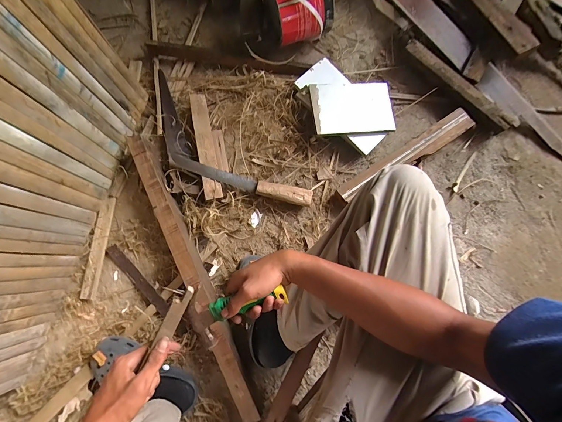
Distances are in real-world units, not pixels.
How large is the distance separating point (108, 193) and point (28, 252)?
0.729 feet

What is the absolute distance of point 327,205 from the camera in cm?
77.2

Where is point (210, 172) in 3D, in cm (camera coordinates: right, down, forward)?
(-18.5, -10.2, 72.4)

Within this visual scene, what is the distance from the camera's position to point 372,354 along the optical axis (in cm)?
40.3

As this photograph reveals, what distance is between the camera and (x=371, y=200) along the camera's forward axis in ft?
1.59

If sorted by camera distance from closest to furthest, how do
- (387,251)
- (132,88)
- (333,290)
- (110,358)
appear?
(333,290), (387,251), (110,358), (132,88)

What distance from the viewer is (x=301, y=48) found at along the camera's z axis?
0.84 m

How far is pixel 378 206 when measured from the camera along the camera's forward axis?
0.47 m

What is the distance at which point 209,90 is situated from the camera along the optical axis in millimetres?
823

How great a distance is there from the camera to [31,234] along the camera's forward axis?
544 mm

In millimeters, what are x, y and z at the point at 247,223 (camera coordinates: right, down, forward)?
(-92, 34, 752)

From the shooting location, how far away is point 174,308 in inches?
15.92

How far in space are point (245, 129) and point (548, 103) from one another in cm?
90.6

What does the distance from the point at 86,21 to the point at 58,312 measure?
0.64 metres

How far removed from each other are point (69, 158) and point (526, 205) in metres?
1.16

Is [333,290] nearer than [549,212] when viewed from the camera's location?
Yes

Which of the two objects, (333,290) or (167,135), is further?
(167,135)

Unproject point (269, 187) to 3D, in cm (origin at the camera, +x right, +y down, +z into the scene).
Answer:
(-3.0, -6.3, 73.2)

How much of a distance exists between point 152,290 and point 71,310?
7.32 inches

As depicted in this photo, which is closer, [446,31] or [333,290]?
[333,290]

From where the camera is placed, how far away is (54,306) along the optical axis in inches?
25.69

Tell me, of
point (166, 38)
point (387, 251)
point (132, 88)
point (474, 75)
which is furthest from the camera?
point (166, 38)

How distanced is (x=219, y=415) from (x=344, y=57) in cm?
102.1
